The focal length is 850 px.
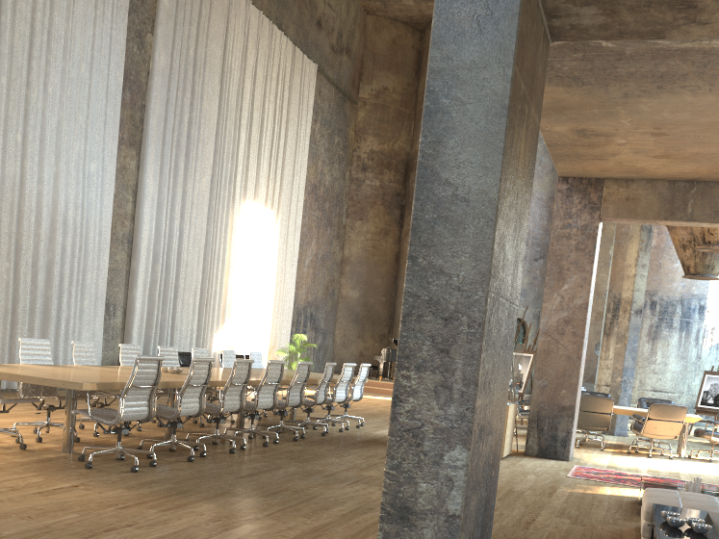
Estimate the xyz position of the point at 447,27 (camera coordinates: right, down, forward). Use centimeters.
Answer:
(44, -120, 457)

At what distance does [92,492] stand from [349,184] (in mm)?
22025

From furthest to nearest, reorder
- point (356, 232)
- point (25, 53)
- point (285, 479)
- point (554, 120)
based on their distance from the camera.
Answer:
point (356, 232), point (25, 53), point (554, 120), point (285, 479)

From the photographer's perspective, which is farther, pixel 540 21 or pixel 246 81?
pixel 246 81

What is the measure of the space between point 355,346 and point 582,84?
19797 mm

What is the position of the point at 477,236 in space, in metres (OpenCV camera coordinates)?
(0.60, -0.16, 4.39)

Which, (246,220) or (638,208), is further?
(246,220)

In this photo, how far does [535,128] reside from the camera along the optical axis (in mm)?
5322

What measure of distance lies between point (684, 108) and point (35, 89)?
956 cm

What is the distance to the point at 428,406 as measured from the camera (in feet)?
14.3

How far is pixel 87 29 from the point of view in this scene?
14637 millimetres

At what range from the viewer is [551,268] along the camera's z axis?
38.9ft

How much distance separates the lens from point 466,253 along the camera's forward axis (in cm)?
440

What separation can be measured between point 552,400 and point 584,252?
2055 mm

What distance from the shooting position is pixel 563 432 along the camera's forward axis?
11.5 m

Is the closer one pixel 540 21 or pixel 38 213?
pixel 540 21

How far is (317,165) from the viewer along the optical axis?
2493 cm

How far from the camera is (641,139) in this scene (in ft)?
31.9

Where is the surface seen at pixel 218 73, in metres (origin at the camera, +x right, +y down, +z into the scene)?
(-3.02, -4.09, 18.89)

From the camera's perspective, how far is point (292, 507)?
6.30 metres

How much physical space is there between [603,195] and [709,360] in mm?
14304

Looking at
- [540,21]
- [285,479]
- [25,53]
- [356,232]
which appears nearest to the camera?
[540,21]

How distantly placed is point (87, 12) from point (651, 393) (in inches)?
685
